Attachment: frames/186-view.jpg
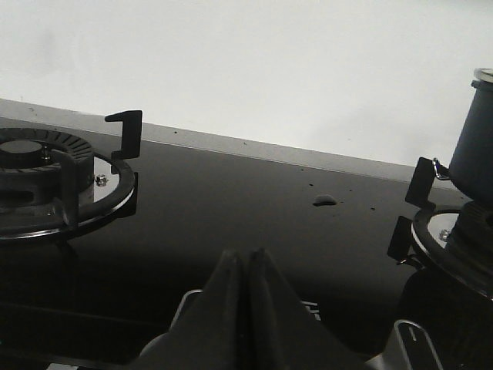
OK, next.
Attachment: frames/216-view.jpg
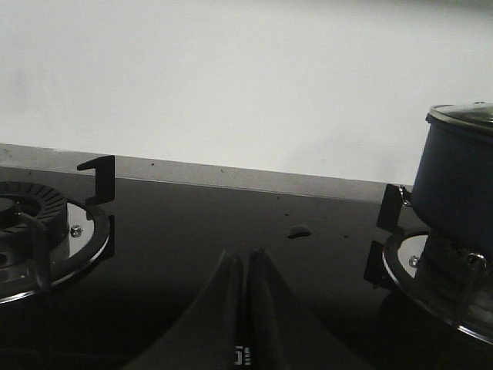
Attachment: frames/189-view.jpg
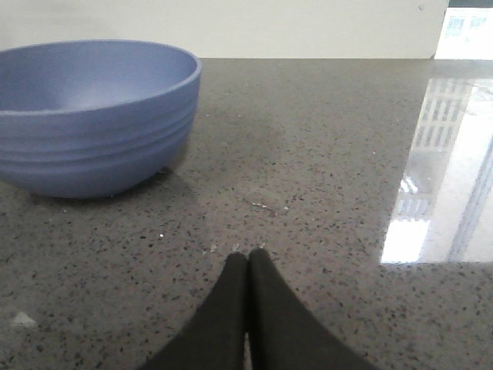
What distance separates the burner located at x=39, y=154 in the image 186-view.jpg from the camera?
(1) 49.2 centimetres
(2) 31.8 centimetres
2
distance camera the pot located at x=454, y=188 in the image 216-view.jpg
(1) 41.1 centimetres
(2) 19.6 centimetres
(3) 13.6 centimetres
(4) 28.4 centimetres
4
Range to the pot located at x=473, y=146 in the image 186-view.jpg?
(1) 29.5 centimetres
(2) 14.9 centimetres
1
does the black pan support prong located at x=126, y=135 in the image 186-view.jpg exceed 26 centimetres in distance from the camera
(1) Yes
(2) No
1
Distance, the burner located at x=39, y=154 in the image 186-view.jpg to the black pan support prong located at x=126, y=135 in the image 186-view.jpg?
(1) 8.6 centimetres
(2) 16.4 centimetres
1
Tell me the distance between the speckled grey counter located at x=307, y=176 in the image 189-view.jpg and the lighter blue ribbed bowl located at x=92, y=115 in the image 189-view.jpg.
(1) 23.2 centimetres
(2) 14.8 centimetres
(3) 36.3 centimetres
2
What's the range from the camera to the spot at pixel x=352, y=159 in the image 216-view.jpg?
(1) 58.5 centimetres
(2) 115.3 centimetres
1
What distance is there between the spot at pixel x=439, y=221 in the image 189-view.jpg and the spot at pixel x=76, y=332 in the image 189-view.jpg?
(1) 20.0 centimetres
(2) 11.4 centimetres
1
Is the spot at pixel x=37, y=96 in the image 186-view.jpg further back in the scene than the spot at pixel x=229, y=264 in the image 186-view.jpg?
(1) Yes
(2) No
1
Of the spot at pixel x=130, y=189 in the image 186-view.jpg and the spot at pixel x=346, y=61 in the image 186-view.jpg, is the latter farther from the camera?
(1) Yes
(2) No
1
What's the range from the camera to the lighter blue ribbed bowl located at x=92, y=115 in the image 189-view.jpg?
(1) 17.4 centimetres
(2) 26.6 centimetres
1
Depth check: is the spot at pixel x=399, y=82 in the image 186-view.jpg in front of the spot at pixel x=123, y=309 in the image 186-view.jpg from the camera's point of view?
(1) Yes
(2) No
2
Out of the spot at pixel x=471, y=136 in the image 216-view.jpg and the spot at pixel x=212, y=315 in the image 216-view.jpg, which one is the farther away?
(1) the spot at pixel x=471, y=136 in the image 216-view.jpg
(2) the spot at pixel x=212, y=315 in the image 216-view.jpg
1
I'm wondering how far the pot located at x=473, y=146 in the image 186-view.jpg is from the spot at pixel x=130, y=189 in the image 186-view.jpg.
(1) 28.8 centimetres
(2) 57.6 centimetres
1
